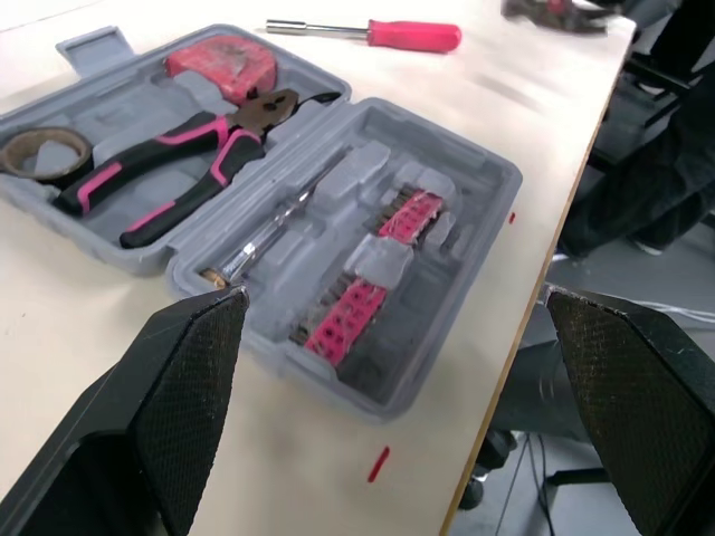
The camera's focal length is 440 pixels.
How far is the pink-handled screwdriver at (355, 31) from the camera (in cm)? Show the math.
Real size ≈ 17.7 cm
Endpoints: (266, 26), (461, 39)
Size in the image = √((461 − 266)² + (39 − 26)²) = 195 px
Distance = focal length × real size ÷ size in the image = 440 × 17.7 ÷ 195 = 39.9 cm
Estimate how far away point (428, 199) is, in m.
0.26
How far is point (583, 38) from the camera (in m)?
0.51
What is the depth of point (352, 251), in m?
0.23
